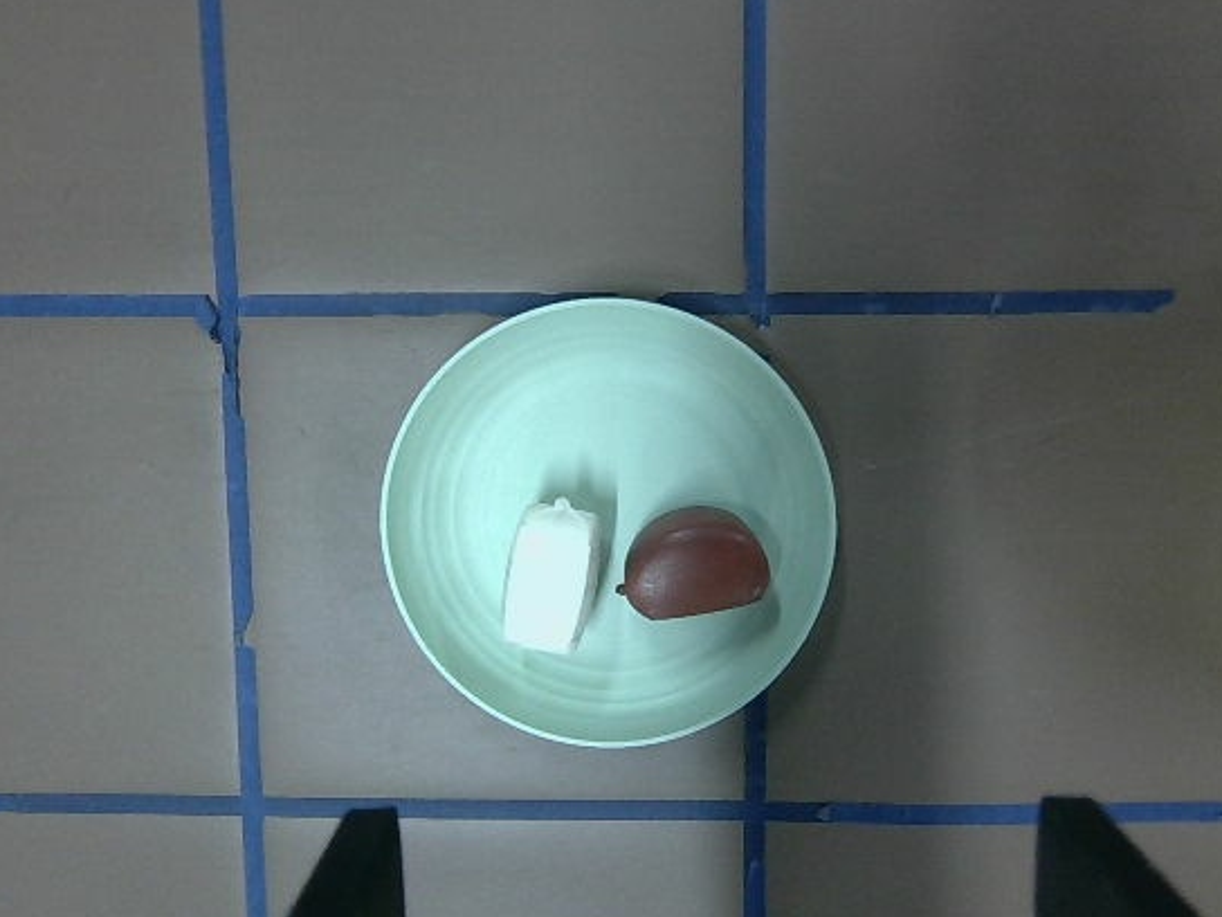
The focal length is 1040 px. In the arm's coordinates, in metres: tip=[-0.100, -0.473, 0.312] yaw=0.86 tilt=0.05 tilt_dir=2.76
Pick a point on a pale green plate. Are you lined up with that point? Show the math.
Pale green plate: pixel (621, 405)
Where the gripper would land: (676, 549)
Gap right in the image: about -0.024 m
Gap up in the image: about 0.063 m
Image right, in the arm's axes = (cos(yaw), sin(yaw)) = (cos(0.86), sin(0.86)) = (0.652, 0.758)
Image up, in the arm's axes = (-sin(yaw), cos(yaw)) = (-0.758, 0.652)
Move = gap right * image right + gap up * image up = -0.024 * (0.652, 0.758) + 0.063 * (-0.758, 0.652) = (-0.063, 0.023) m
New position = tip + move = (-0.100, -0.473) + (-0.063, 0.023) = (-0.163, -0.450) m
Length of the move = sqrt((-0.063)^2 + 0.023^2) = 0.067 m
Lined up (within 0.02 m)? 0.067 >= 0.02, so no
